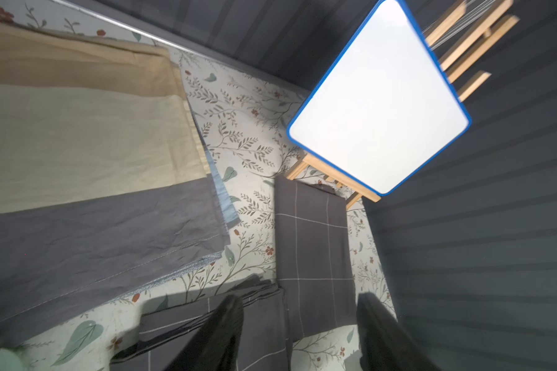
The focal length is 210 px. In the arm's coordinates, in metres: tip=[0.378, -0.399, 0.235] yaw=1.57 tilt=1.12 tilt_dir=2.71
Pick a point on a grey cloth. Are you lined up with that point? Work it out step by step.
Grey cloth: at (96, 241)
Where the gripper would land if it went straight down: (174, 303)
Offset right in the image ≈ -0.086 m
Offset up in the image ≈ 0.049 m
Image right, in the arm's axes = (cos(yaw), sin(yaw)) = (cos(1.57), sin(1.57)) = (0.001, 1.000)
Image up, in the arm's axes = (-sin(yaw), cos(yaw)) = (-1.000, 0.001)
Move = offset right * image right + offset up * image up = -0.086 * (0.001, 1.000) + 0.049 * (-1.000, 0.001) = (-0.049, -0.086) m
Goal = tip + move = (0.378, -0.399) + (-0.049, -0.086) = (0.329, -0.485) m
Distance to move = sqrt((-0.049)^2 + (-0.086)^2) = 0.099 m
Lined up (within 0.02 m)? 0.099 >= 0.02, so no
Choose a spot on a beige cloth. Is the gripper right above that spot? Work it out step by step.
Beige cloth: at (96, 129)
Where the gripper would land if it went straight down: (174, 303)
Offset right in the image ≈ -0.121 m
Offset up in the image ≈ 0.154 m
Image right, in the arm's axes = (cos(yaw), sin(yaw)) = (cos(1.57), sin(1.57)) = (0.001, 1.000)
Image up, in the arm's axes = (-sin(yaw), cos(yaw)) = (-1.000, 0.001)
Move = offset right * image right + offset up * image up = -0.121 * (0.001, 1.000) + 0.154 * (-1.000, 0.001) = (-0.154, -0.121) m
Goal = tip + move = (0.378, -0.399) + (-0.154, -0.121) = (0.224, -0.520) m
Distance to move = sqrt((-0.154)^2 + (-0.121)^2) = 0.196 m
Lined up (within 0.02 m)? 0.196 >= 0.02, so no
